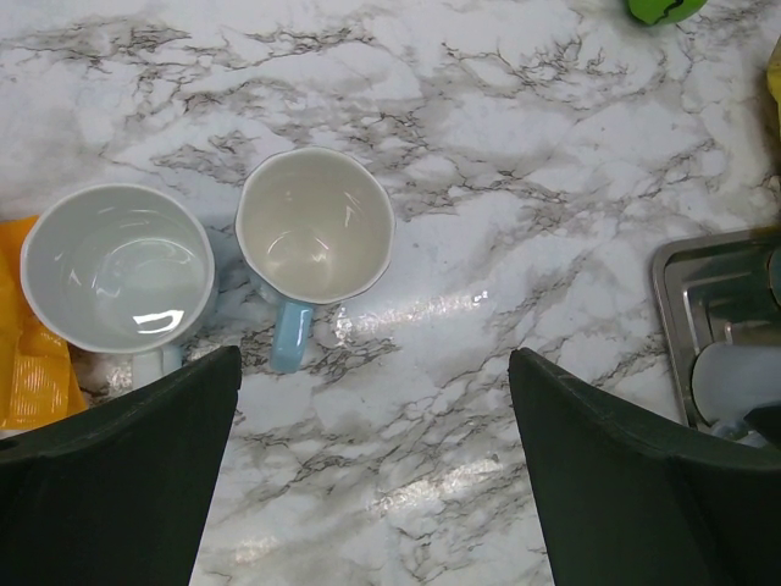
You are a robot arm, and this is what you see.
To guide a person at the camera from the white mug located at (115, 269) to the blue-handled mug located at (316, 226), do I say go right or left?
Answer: Right
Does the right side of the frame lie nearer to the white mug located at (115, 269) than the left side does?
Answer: No
